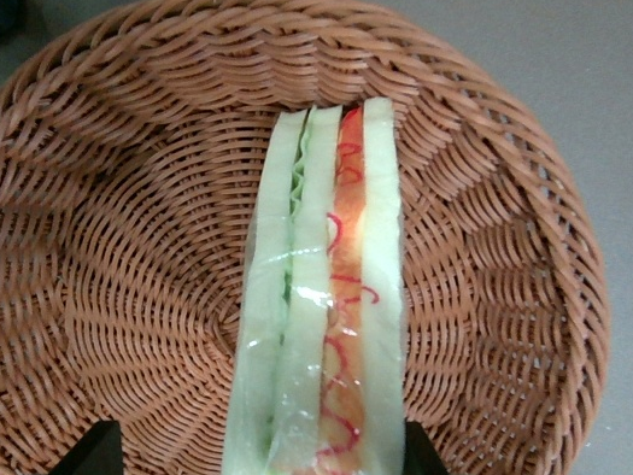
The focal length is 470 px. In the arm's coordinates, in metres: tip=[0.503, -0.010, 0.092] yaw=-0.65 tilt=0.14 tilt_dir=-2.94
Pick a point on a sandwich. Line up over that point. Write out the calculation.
Sandwich: pixel (318, 323)
Going straight down, the gripper lands at: (262, 429)
Gap right in the image ≈ 0.020 m
Gap up in the image ≈ 0.044 m
Image right, in the arm's axes = (cos(yaw), sin(yaw)) = (cos(-0.65), sin(-0.65)) = (0.796, -0.605)
Image up, in the arm's axes = (-sin(yaw), cos(yaw)) = (0.605, 0.796)
Move = gap right * image right + gap up * image up = 0.020 * (0.796, -0.605) + 0.044 * (0.605, 0.796) = (0.043, 0.023) m
Target = tip + move = (0.503, -0.010) + (0.043, 0.023) = (0.546, 0.013) m
Distance to move = sqrt(0.043^2 + 0.023^2) = 0.049 m
Lined up before the move (within 0.02 m)? 0.049 >= 0.02, so no
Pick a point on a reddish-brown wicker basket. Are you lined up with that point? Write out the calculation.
Reddish-brown wicker basket: pixel (91, 251)
Going straight down, the gripper lands at: (262, 429)
Gap right in the image ≈ -0.100 m
Gap up in the image ≈ 0.046 m
Image right, in the arm's axes = (cos(yaw), sin(yaw)) = (cos(-0.65), sin(-0.65)) = (0.796, -0.605)
Image up, in the arm's axes = (-sin(yaw), cos(yaw)) = (0.605, 0.796)
Move = gap right * image right + gap up * image up = -0.100 * (0.796, -0.605) + 0.046 * (0.605, 0.796) = (-0.052, 0.097) m
Target = tip + move = (0.503, -0.010) + (-0.052, 0.097) = (0.451, 0.087) m
Distance to move = sqrt((-0.052)^2 + 0.097^2) = 0.110 m
Lined up (within 0.02 m)? 0.110 >= 0.02, so no
